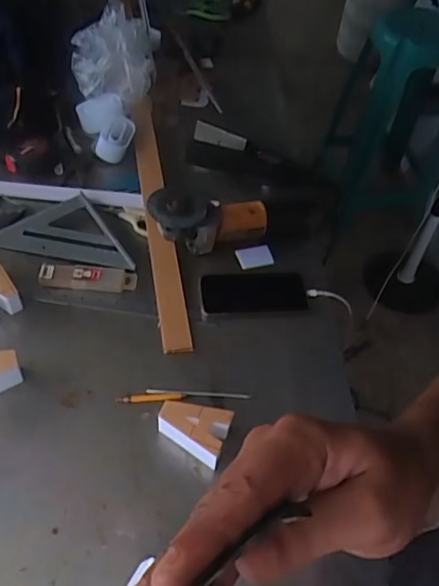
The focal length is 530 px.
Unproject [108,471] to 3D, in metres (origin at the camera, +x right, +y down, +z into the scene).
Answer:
(-0.133, 0.215, 0.645)

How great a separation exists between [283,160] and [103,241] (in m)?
0.394

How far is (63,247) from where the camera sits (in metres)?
0.857

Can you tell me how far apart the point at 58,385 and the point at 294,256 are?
435 millimetres

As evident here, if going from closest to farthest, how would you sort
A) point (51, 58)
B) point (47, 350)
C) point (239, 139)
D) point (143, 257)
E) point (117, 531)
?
point (117, 531), point (47, 350), point (143, 257), point (239, 139), point (51, 58)

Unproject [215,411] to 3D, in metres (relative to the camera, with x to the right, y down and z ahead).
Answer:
(-0.004, 0.143, 0.643)

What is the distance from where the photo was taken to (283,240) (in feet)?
2.941

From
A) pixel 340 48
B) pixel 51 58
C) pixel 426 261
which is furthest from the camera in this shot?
pixel 340 48

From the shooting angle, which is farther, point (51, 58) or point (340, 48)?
point (340, 48)

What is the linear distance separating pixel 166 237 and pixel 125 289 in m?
0.101

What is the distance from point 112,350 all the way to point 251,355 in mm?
193

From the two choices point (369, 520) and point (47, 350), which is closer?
point (369, 520)

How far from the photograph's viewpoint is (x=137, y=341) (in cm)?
75.5

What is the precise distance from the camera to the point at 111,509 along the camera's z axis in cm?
61.3

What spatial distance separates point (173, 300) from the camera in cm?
79.2

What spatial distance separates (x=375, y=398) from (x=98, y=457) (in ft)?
3.888

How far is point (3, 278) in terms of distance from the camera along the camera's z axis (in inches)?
29.56

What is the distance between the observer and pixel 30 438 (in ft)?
2.160

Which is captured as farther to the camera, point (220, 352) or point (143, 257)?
point (143, 257)

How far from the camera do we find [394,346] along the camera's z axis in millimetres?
1742

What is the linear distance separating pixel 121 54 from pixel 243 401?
0.771 meters

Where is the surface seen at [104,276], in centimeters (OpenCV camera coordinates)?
(-17.6, -2.5, 81.4)

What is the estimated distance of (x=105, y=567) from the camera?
1.875 feet
